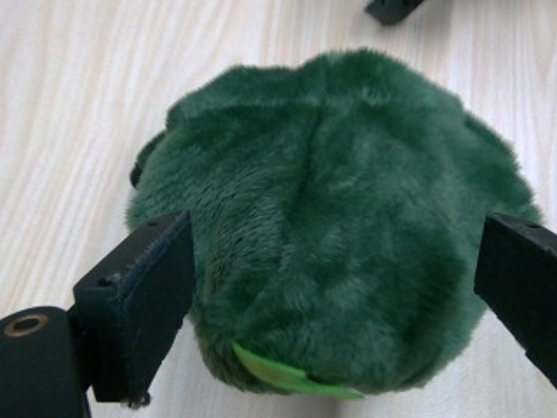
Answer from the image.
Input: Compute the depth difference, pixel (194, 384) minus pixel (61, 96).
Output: -5 centimeters
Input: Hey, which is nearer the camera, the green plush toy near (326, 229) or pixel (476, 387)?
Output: The green plush toy near (326, 229)
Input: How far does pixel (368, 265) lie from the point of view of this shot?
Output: 11 centimeters
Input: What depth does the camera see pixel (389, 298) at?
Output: 11 centimeters
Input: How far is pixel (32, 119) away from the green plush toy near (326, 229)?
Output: 19 centimeters
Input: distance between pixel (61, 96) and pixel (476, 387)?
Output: 26 centimeters
